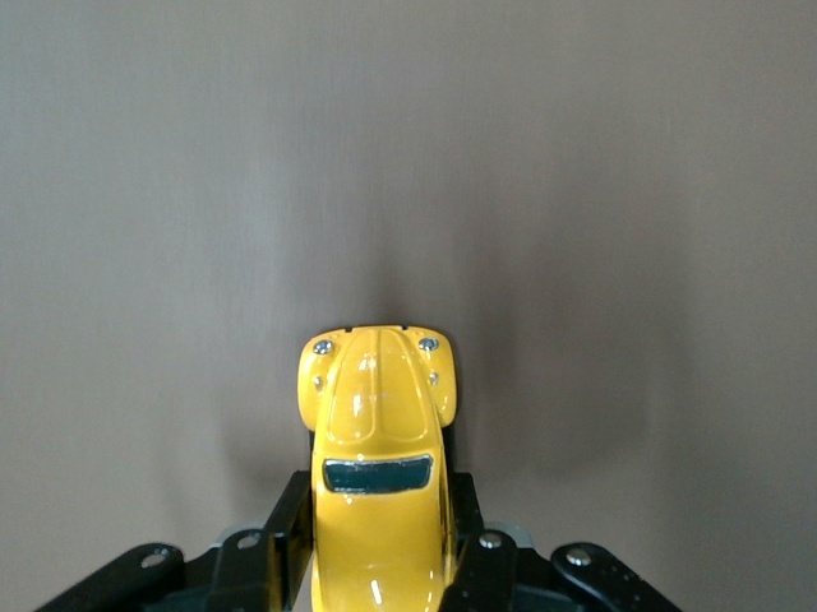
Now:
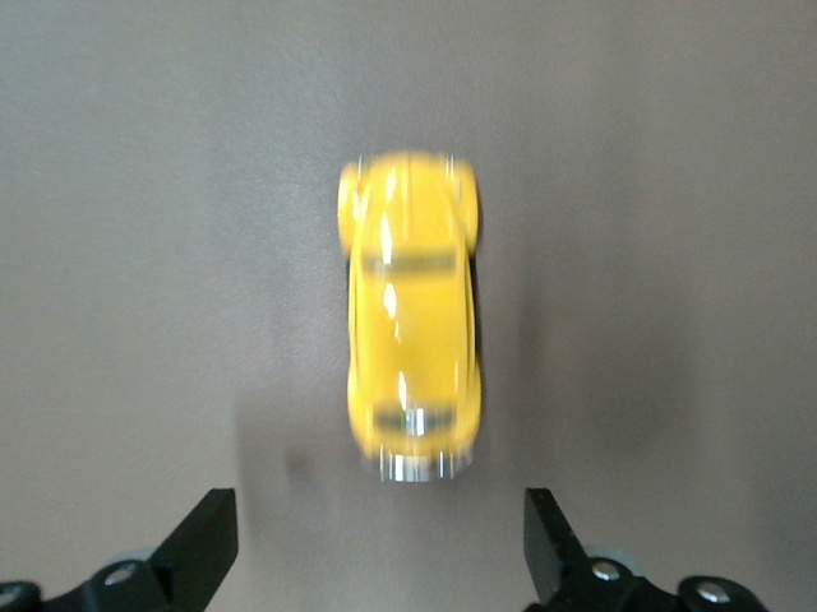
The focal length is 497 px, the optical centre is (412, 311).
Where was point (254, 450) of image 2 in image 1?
out of view
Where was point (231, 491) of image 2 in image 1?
on the gripper
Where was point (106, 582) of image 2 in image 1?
on the gripper
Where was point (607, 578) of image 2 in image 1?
on the gripper
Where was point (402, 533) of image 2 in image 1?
out of view
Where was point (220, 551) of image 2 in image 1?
on the gripper
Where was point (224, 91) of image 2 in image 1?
out of view
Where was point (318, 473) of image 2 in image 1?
out of view
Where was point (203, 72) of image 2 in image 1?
out of view
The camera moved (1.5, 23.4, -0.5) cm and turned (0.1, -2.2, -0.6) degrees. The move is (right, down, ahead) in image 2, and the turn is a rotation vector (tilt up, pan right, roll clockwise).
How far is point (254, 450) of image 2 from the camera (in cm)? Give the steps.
In image 1: out of view, so can't triangulate
Depth ≈ 18.2 cm
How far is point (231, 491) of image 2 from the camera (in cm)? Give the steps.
In image 1: it moves with the camera, so can't triangulate
Depth ≈ 14.7 cm
